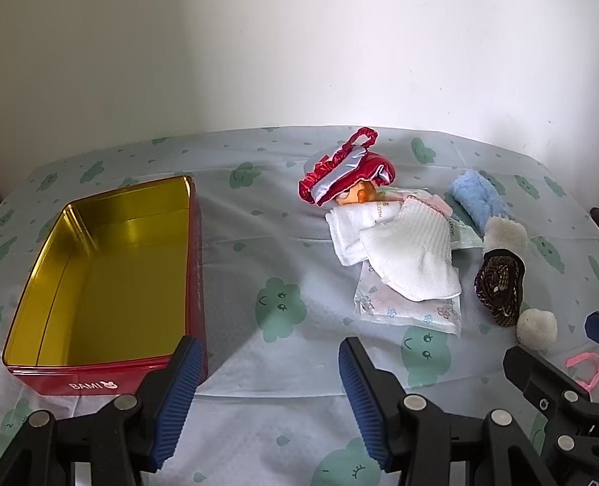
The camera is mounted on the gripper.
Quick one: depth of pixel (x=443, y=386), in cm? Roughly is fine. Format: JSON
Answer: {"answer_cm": 21}
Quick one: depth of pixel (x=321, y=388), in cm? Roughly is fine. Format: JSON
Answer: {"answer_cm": 21}
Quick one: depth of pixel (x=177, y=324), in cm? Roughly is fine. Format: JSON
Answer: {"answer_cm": 25}
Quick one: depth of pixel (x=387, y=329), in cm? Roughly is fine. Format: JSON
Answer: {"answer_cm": 25}
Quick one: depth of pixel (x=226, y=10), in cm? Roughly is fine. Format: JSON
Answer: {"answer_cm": 39}
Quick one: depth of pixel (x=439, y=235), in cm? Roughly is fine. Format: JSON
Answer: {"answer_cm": 25}
